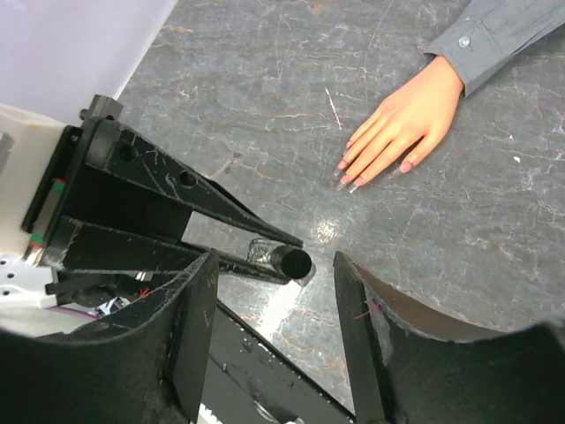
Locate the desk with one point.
(265, 71)

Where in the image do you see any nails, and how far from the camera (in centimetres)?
(356, 181), 42.8 cm

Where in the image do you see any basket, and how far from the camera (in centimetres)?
not in the image

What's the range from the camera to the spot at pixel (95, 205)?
15.5 cm

